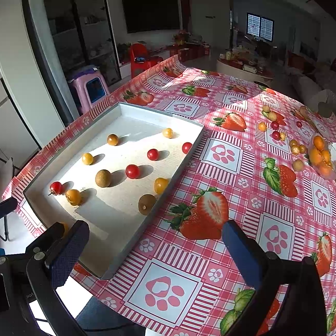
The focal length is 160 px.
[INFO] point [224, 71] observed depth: 150.4 cm
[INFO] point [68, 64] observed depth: 114.4 cm
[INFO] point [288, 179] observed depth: 24.4 cm
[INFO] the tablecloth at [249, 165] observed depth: 26.5 cm
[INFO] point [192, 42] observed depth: 275.2 cm
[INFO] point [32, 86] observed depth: 70.8 cm
